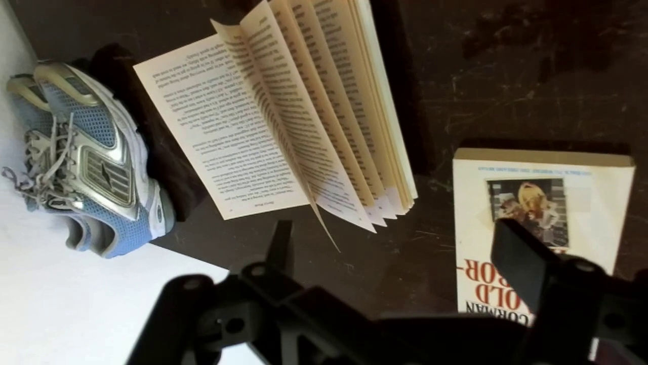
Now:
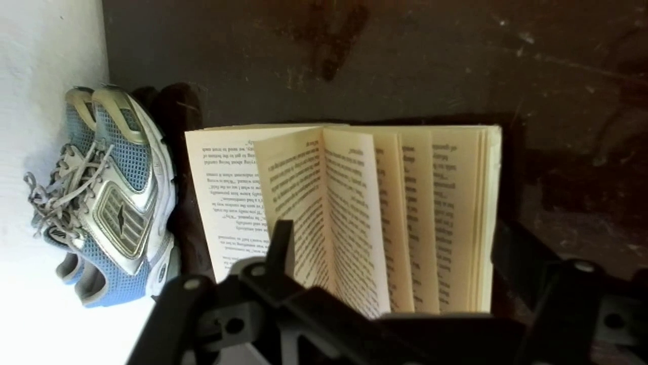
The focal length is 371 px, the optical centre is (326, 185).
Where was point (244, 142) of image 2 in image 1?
[184, 58]
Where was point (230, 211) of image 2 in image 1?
[194, 120]
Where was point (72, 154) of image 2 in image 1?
[37, 138]
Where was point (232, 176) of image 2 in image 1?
[184, 91]
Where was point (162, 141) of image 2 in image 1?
[114, 97]
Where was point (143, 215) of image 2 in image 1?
[124, 167]
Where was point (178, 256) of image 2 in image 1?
[168, 196]
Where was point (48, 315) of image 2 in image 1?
[75, 290]
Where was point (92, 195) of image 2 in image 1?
[73, 162]
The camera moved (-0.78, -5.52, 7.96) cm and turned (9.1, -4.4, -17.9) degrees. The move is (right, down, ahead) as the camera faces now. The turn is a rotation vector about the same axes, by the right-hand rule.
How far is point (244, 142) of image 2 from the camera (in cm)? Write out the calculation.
In image 1: (184, 58)
Lens distortion: small
With the camera's turn undone = (184, 58) rotated by (-9.1, 4.4, 17.9) degrees = (255, 92)
Parallax in y = 92 - 142 = -50 px
Pixels from centre = 92 - 185 = -93 px
Depth = (focal length * move down - pixels from centre * move ahead) / parallax = (371 * (-5.52) - (-93) * 7.96) / (-50) = (-2047.92 - (-740.28)) / (-50) = -1307.64 / (-50) = 26.2 cm
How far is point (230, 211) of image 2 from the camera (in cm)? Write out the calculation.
In image 1: (194, 120)
Lens distortion: small
With the camera's turn undone = (194, 120) rotated by (-9.1, 4.4, 17.9) degrees = (244, 148)
Parallax in y = 148 - 211 = -63 px
Pixels from centre = 148 - 185 = -37 px
Depth = (focal length * move down - pixels from centre * move ahead) / parallax = (371 * (-5.52) - (-37) * 7.96) / (-63) = (-2047.92 - (-294.52)) / (-63) = -1753.4 / (-63) = 27.8 cm
